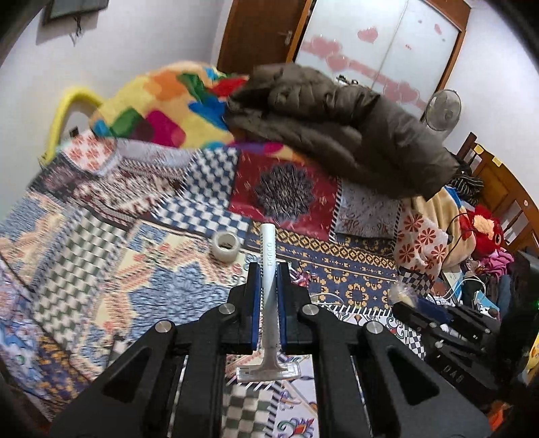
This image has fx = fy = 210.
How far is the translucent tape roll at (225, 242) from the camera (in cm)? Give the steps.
Physical size: about 4.0 cm
Edges: (222, 261), (228, 231)
Apparent size = sqrt((228 - 222)^2 + (261 - 231)^2) = 31 px
Depth = focal length * physical size / apparent size = 210 * 4.0 / 31 = 27.1 cm
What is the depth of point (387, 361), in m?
0.046
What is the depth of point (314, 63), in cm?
146.0
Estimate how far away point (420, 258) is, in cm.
34.4
